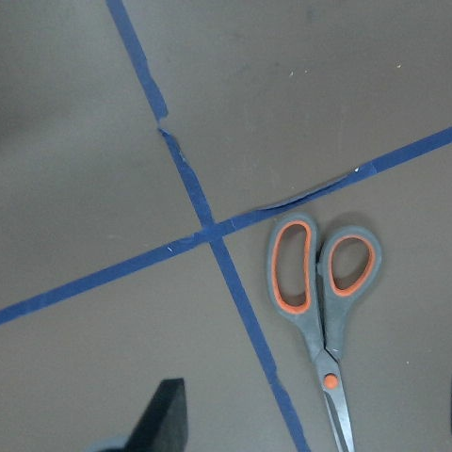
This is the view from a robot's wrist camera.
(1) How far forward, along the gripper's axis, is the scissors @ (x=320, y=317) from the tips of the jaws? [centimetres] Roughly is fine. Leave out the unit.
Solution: 14
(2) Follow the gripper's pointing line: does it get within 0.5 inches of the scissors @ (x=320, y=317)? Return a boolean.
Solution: false
